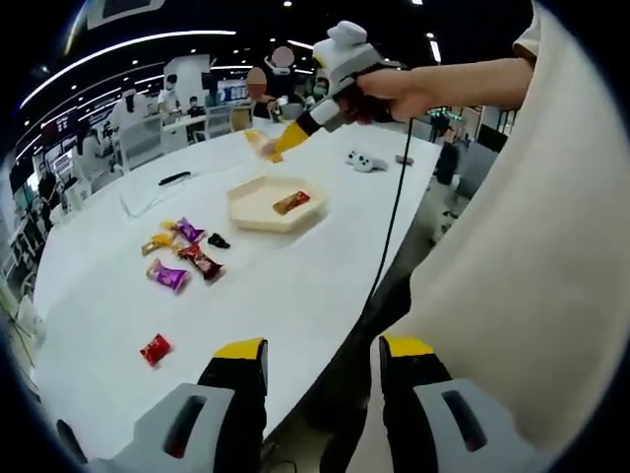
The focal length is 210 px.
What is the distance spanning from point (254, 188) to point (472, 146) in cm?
181.4

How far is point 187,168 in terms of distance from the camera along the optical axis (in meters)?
0.63

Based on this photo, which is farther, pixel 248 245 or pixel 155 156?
pixel 155 156

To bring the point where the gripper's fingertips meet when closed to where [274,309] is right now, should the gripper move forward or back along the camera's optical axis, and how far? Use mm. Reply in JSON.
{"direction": "forward", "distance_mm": 131}

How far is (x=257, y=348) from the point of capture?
0.09m

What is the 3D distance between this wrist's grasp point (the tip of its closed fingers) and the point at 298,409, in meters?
0.14

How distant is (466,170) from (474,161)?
0.17 m

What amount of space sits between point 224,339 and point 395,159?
900 mm

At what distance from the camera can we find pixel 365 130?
137.5 centimetres

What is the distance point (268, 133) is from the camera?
1082mm

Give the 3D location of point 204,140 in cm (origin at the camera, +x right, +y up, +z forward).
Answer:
(-163.4, 142.8, 238.9)

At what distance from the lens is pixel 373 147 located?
37.63 inches

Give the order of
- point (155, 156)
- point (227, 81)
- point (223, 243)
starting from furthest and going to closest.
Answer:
point (227, 81) → point (155, 156) → point (223, 243)

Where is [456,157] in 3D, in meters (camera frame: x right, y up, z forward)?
(2.258, 1.388, 2.713)

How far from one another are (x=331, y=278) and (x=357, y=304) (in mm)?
56

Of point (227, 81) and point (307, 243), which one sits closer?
point (307, 243)

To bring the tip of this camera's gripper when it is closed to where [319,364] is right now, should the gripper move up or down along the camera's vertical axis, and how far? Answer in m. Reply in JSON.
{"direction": "down", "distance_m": 0.086}

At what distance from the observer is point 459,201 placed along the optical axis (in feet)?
4.30

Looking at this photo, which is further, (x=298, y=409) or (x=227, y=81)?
(x=227, y=81)

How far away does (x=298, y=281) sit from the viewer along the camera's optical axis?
0.30 meters

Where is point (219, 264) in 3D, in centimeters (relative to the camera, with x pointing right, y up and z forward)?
(-15.4, -3.6, 29.3)

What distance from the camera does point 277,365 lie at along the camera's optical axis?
0.20 meters

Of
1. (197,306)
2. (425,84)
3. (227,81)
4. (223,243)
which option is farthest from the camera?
(227,81)

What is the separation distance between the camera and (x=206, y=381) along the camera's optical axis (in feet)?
0.20

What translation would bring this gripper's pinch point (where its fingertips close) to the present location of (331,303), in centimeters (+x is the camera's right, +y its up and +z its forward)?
(1.8, -3.2, 14.7)

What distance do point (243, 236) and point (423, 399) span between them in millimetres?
364

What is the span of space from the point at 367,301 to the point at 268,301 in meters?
0.13
